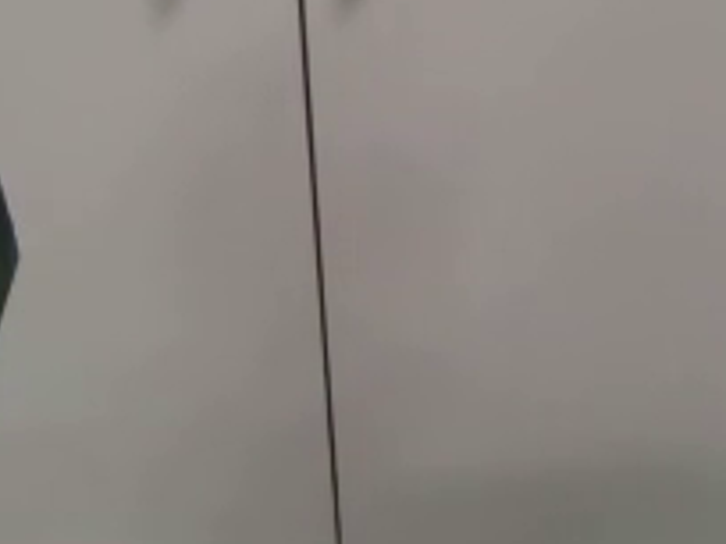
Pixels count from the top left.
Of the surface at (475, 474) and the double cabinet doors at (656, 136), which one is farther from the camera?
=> surface at (475, 474)
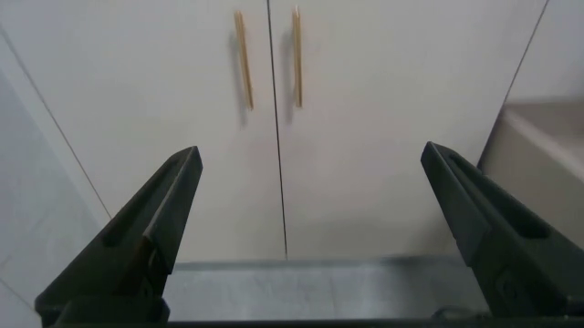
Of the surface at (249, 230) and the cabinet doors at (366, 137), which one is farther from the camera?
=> surface at (249, 230)
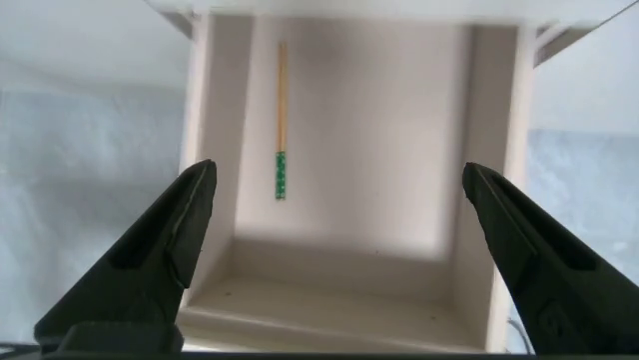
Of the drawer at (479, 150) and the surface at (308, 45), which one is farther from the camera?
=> surface at (308, 45)
